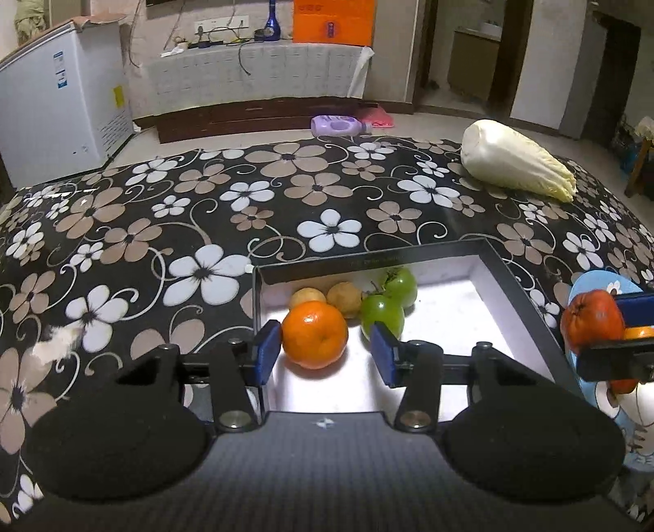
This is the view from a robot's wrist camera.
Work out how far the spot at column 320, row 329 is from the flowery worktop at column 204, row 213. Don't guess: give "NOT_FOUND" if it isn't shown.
7.7 in.
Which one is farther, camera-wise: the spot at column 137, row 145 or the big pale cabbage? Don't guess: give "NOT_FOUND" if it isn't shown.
The spot at column 137, row 145.
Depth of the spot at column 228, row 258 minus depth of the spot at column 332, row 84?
-47.0 in.
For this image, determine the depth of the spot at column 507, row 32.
66.9 in.
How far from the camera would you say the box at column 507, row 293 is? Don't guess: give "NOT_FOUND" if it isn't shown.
7.5 in.
